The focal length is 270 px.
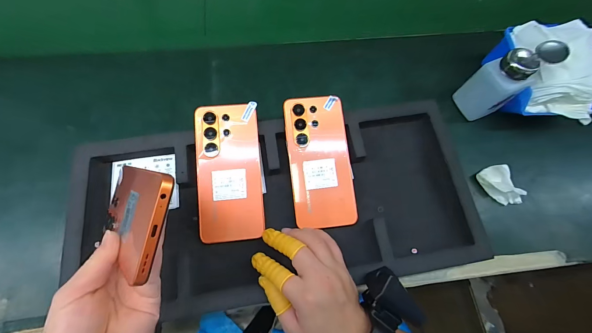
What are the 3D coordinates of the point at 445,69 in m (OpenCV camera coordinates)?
(0.255, -0.166, 0.463)

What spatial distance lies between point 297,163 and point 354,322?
18.6cm

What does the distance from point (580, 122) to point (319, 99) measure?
0.401 metres

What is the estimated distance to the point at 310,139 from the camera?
1.163 feet

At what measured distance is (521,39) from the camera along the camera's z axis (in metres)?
0.409

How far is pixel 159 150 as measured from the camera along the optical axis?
35.2 cm

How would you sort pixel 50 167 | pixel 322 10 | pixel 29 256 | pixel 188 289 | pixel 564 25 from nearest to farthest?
1. pixel 188 289
2. pixel 29 256
3. pixel 50 167
4. pixel 564 25
5. pixel 322 10

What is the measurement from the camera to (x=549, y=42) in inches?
13.60

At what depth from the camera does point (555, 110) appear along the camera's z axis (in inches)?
16.06

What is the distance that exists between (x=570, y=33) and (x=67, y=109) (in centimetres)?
74.7

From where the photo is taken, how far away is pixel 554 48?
0.337 metres

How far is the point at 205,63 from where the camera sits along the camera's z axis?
1.404 feet

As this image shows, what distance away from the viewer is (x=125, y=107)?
0.390m

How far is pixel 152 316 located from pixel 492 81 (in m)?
0.474

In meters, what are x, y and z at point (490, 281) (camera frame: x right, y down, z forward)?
(0.666, 0.396, 0.931)

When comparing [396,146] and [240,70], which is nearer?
[396,146]

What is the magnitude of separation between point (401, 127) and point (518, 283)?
0.820 m

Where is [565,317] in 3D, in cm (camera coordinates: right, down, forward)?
(75.7, 42.4, 76.1)

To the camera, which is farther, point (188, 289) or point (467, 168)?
point (467, 168)

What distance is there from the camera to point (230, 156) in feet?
1.117

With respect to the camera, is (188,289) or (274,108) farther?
(274,108)

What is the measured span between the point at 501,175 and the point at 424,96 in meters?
0.158

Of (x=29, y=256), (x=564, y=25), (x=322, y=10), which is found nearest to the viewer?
(x=29, y=256)
